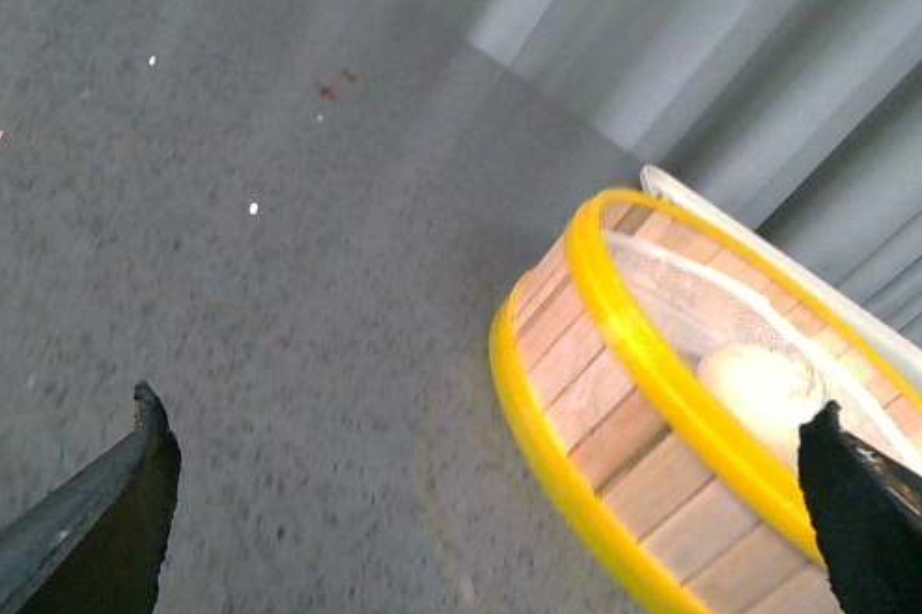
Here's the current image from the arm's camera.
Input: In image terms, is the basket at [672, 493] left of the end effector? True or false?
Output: False
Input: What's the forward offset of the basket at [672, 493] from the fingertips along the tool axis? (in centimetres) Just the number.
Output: 8.8
